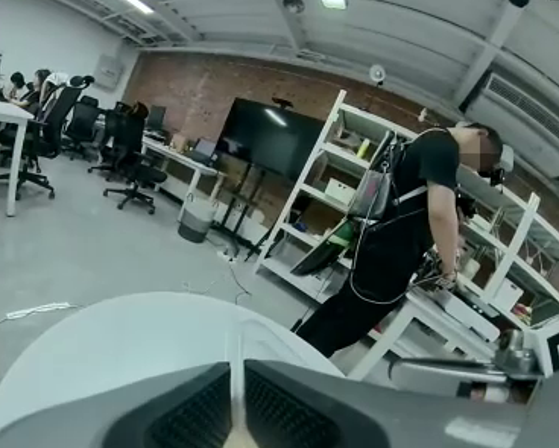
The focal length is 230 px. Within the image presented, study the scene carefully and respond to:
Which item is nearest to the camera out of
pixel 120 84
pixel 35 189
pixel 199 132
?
pixel 35 189

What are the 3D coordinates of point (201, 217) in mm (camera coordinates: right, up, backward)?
(-883, 83, -2531)

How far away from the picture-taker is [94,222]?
1824mm

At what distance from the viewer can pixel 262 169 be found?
9.809 feet

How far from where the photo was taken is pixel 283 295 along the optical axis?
2364 millimetres

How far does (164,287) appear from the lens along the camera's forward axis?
150.0cm

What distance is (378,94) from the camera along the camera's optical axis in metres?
3.124

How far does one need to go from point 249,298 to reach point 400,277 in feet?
4.366

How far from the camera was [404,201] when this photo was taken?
1012mm

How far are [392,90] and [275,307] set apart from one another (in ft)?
10.665

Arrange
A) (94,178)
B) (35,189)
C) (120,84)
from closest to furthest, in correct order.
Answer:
(35,189), (94,178), (120,84)

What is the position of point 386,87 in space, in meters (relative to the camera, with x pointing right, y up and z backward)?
(1.525, 1.920, -3.015)

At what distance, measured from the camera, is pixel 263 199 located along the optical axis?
11.326ft

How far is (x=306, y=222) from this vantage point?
3.120 meters

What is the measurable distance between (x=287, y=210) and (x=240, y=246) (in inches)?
41.09

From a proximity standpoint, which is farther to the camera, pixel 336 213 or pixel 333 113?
pixel 336 213

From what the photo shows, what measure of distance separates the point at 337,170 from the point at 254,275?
173.5 centimetres

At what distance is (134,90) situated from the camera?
4.887 m

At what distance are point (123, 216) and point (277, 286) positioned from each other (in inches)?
77.44

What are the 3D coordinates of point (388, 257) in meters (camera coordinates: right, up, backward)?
(0.483, -0.138, -0.998)

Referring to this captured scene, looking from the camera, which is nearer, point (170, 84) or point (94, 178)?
point (94, 178)

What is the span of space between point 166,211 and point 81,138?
10.671 feet

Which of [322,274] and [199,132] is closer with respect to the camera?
[322,274]
